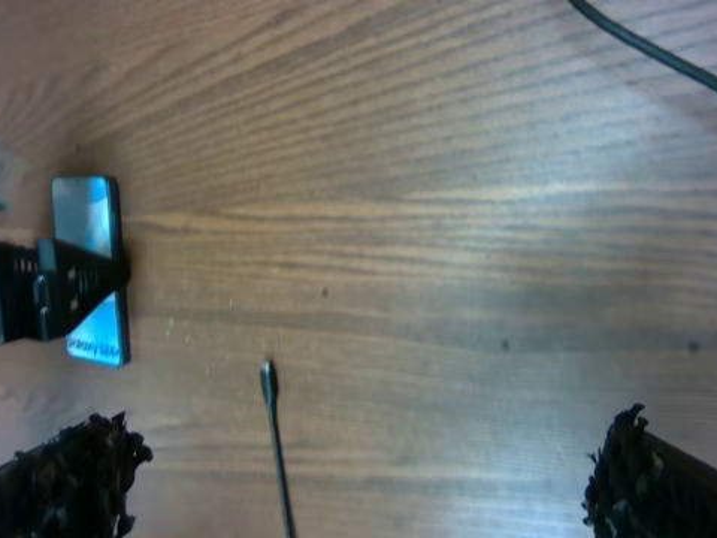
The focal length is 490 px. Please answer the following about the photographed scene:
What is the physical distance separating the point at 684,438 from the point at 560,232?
11.9cm

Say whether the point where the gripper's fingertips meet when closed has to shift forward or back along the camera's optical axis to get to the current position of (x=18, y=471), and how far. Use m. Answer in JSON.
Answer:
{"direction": "back", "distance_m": 0.027}

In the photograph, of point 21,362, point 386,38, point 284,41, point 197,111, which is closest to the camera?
point 386,38

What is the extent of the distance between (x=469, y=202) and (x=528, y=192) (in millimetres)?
31

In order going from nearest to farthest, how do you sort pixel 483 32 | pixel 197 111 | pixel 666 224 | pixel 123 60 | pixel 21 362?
pixel 666 224 < pixel 483 32 < pixel 197 111 < pixel 123 60 < pixel 21 362

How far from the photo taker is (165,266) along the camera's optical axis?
1.236 feet

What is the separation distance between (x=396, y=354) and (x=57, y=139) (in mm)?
343

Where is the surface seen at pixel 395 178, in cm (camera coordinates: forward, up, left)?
(28.4, 5.3, -2.2)

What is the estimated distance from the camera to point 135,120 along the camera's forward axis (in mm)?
370

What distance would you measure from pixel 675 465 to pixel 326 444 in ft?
0.928

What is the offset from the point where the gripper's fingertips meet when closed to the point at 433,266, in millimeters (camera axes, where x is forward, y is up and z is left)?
(186, 36, -42)

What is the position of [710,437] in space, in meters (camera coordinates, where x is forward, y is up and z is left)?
(0.230, -0.082, -0.171)

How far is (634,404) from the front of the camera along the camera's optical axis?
0.244m

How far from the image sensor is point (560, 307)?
253 mm

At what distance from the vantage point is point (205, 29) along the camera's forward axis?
1.082 feet

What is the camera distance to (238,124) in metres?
0.328

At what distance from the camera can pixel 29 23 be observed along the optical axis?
1.345 ft

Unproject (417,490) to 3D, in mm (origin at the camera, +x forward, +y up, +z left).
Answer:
(306, -141, -38)

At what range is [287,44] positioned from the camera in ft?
0.996

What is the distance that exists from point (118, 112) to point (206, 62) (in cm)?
9.5

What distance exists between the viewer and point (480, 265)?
0.269 m

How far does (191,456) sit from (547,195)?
33.3 centimetres

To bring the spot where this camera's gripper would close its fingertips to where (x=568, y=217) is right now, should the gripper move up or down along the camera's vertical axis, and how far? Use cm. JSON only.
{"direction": "up", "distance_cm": 6.1}

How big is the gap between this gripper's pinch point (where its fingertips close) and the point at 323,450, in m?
0.257

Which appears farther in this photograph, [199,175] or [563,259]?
[199,175]

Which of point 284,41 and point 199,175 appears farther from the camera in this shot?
point 199,175

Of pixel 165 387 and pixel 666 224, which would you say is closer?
pixel 666 224
